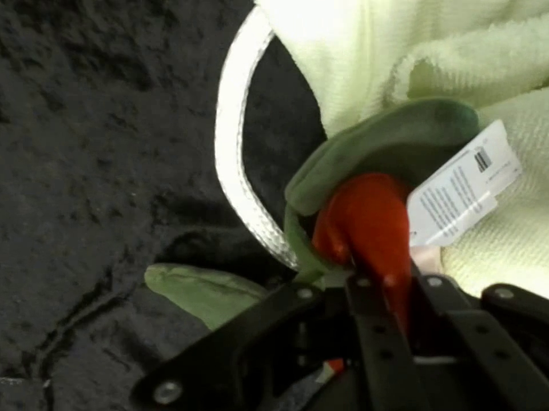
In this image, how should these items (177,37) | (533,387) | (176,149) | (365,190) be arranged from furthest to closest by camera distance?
(176,149) → (177,37) → (365,190) → (533,387)

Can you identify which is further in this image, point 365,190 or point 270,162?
point 270,162

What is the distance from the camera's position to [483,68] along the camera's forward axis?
6.32 inches

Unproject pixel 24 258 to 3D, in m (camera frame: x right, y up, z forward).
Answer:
(-0.147, -0.032, 0.257)

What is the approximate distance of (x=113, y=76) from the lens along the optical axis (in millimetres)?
211

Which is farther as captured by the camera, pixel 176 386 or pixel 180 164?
pixel 180 164

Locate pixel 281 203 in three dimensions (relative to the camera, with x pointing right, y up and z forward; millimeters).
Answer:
(4, 1, 226)

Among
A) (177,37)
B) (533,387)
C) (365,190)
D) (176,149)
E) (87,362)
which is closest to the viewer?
(533,387)

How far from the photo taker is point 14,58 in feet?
0.701

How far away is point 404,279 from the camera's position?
0.129m

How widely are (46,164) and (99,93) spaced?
0.052 metres

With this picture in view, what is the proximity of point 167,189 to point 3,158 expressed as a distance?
0.089 m

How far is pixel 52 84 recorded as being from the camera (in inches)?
8.52

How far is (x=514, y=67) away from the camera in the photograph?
15.7cm

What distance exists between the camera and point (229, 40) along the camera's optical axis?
0.652 ft

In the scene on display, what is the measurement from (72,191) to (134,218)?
0.036 metres

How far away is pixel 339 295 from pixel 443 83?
10.1 cm

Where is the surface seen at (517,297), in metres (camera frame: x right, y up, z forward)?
(0.068, -0.026, 0.113)

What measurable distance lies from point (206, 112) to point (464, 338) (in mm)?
162

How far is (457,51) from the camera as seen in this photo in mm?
162

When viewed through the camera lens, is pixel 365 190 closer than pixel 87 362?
Yes

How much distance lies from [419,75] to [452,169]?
0.045 m

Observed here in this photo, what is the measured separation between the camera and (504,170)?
15.3cm
